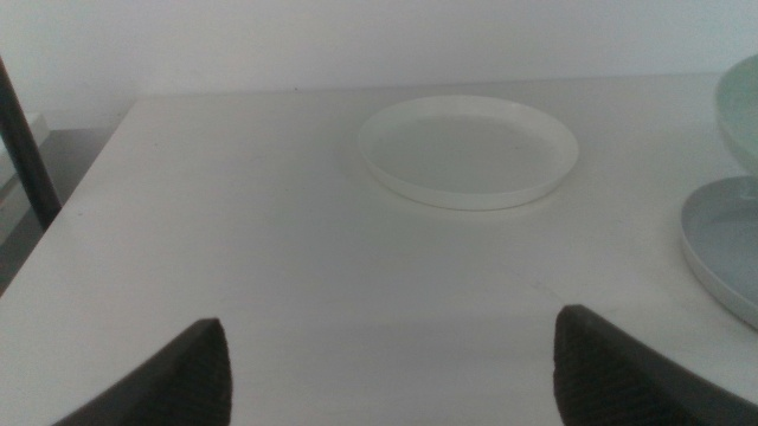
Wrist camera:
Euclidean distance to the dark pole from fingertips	372 millimeters
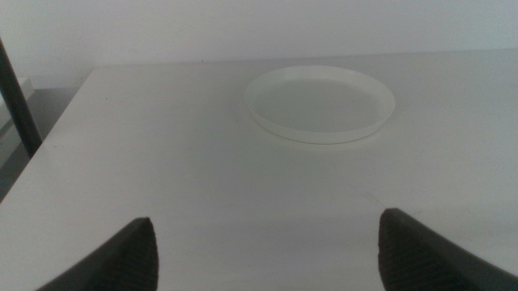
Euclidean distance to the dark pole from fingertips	372 millimeters
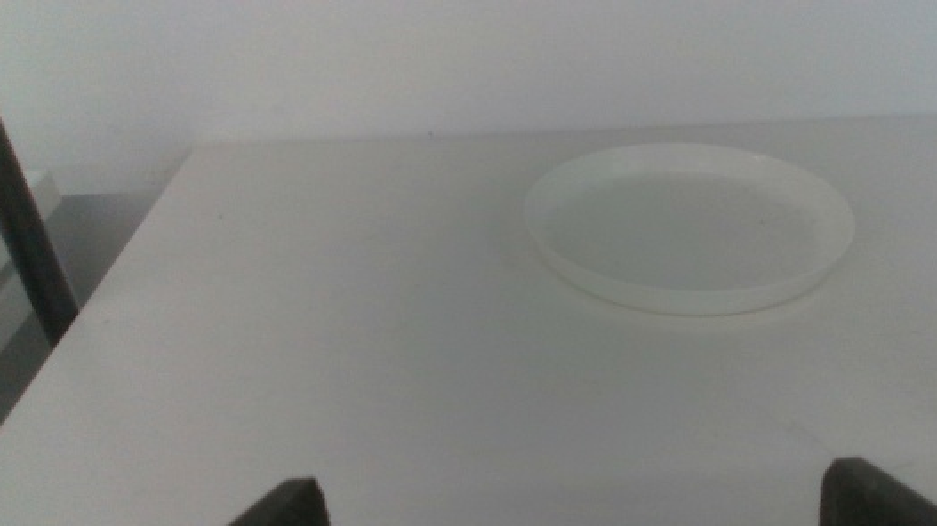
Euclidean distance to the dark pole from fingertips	372 millimeters
